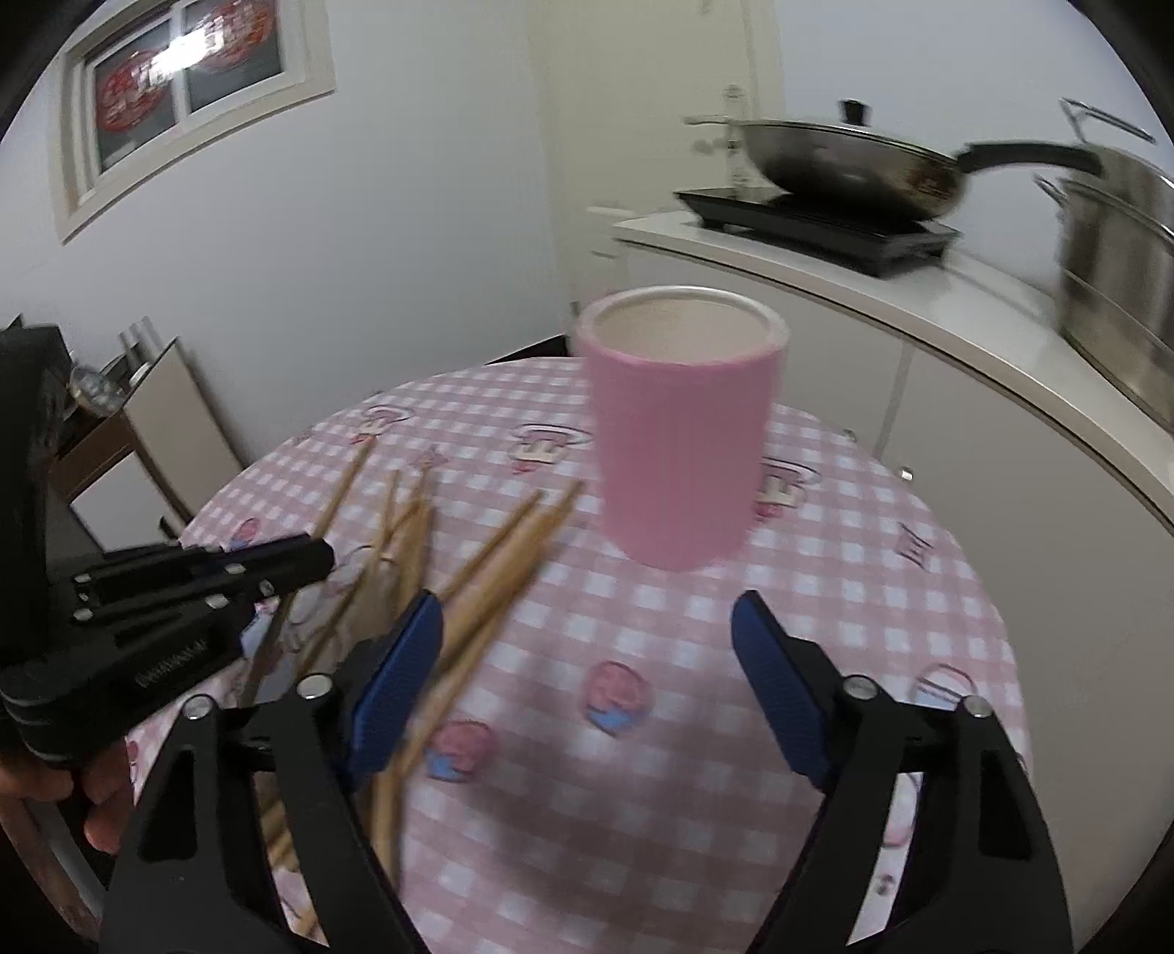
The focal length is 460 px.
If this photo were rotated 180 degrees, would the steel pot at (850, 164) end up left of centre?
yes
Is the claim 'the steel pot at (850, 164) is not on the left side of the photo' correct?
yes
